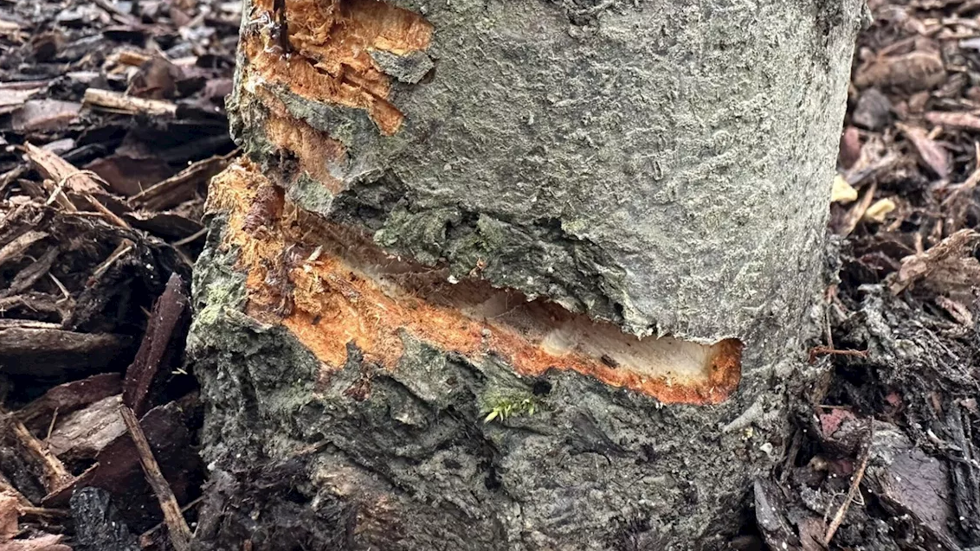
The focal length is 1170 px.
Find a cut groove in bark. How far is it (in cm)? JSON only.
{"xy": [434, 305], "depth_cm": 35.1}
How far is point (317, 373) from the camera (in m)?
0.352
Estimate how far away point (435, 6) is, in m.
0.311
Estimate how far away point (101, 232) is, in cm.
44.2
